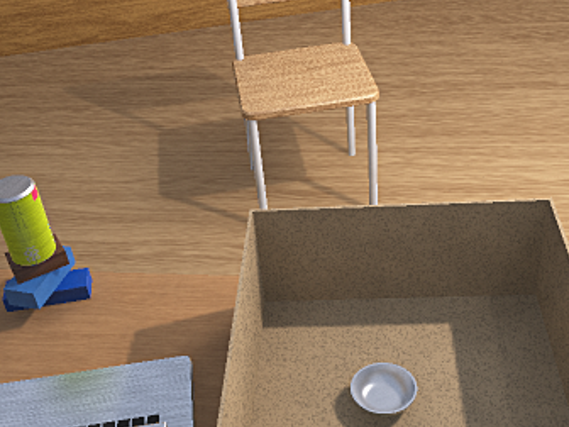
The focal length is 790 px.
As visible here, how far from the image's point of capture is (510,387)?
3.300 feet

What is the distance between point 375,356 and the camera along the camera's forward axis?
1067mm

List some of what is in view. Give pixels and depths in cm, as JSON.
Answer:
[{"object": "can", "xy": [22, 219], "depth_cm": 110.2}]

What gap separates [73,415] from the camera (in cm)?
101.7

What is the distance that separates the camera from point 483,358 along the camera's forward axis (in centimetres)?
104.8

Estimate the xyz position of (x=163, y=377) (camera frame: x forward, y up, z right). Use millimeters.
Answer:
(1058, -220, -163)

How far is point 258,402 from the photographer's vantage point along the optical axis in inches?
40.19

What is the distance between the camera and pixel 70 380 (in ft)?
3.504

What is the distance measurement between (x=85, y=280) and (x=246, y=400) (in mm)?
385

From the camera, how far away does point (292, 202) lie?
2840 millimetres

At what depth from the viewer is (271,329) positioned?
1.126 metres

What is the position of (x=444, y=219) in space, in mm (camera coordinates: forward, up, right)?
(1066, -8, 215)
